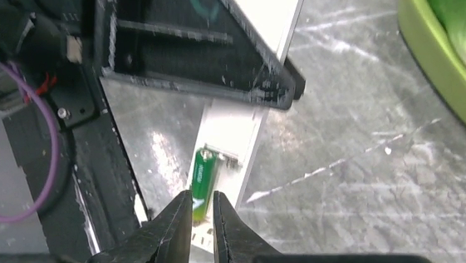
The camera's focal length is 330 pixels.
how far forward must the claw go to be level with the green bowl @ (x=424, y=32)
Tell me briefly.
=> Approx. 18.1 centimeters.
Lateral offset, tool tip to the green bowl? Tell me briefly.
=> Should be 18.6 centimeters to the right.
